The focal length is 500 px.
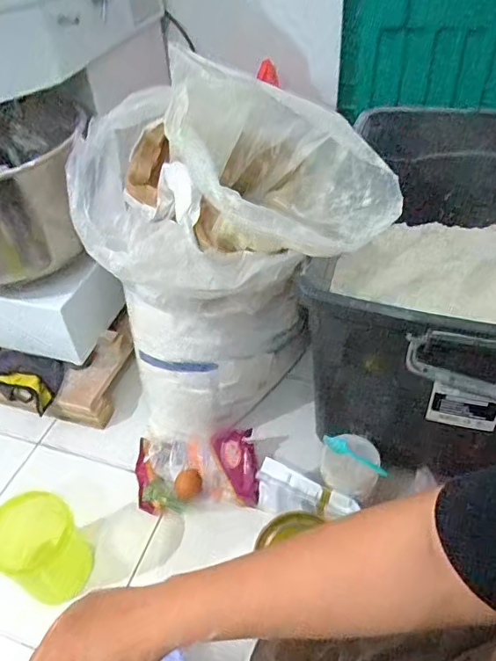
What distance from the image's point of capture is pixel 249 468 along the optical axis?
2.910 feet

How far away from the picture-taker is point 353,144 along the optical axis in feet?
2.055

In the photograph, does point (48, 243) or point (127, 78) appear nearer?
point (48, 243)

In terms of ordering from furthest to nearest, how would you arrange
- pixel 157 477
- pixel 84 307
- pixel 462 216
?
pixel 462 216
pixel 84 307
pixel 157 477

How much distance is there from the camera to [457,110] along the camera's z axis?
109.0cm

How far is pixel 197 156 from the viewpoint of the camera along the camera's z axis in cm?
52.7

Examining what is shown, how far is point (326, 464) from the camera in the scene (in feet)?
2.553

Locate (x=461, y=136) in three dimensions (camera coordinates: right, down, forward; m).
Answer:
(0.457, -0.415, 1.072)

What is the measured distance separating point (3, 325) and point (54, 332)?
12.6 cm

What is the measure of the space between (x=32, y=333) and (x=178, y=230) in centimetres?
45.8

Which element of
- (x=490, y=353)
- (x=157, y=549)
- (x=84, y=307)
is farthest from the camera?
(x=84, y=307)

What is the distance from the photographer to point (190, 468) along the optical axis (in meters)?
0.874

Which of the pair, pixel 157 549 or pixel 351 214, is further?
pixel 157 549

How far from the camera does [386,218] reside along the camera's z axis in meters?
0.623

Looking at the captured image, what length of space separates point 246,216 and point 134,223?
21.0cm

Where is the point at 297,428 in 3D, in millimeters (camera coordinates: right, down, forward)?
(94, 185, 943)

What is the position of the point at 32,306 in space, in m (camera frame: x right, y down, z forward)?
(-0.383, -0.043, 0.892)

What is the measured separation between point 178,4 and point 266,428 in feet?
3.331

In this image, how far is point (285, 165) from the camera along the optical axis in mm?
716

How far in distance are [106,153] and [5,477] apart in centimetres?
64.1

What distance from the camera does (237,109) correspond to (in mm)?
648

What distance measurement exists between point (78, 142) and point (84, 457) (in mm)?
582

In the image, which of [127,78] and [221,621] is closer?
[221,621]
